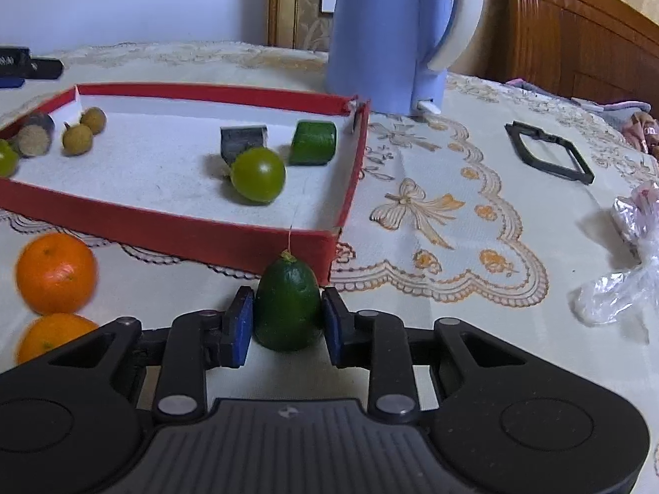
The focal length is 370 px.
Taking depth into account, the red-edged tray @ [149, 186] and the green round fruit @ [256, 170] are 8 centimetres apart.
The estimated width of the green round fruit @ [256, 170] is 4 centimetres.
Of the blue kettle and the green round fruit @ [256, 170], nearest the camera position is the green round fruit.
